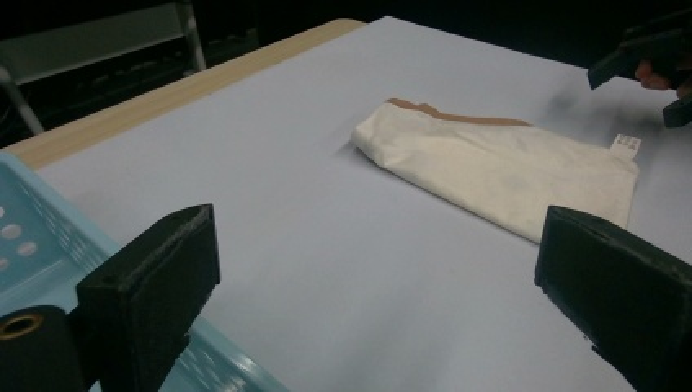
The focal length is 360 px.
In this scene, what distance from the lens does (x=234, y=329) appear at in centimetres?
21.3

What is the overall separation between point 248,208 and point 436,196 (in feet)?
0.515

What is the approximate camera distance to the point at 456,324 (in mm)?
220

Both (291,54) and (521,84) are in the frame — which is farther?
(291,54)

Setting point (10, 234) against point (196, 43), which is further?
point (196, 43)

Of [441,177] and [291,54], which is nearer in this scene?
[441,177]

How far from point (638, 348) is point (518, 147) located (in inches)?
12.16

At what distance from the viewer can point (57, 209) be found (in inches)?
6.39

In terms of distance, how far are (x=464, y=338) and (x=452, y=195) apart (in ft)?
0.396

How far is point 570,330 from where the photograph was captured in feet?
0.723

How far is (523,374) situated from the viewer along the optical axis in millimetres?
200

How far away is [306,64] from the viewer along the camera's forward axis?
48.6 cm

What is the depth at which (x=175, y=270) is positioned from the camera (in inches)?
2.77

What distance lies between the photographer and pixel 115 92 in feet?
5.540

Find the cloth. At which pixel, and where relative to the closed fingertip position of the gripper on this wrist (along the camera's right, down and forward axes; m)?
(496, 164), offset (0.130, -0.037, 0.214)

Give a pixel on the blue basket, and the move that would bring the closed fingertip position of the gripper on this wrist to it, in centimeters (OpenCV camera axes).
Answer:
(33,237), offset (-20.4, 1.8, 10.5)

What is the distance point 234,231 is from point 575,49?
2.430 feet

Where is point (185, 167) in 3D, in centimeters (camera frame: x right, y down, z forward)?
(-14.6, -2.6, 32.1)

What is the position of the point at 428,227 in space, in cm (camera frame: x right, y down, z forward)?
(6.4, 2.5, 27.8)
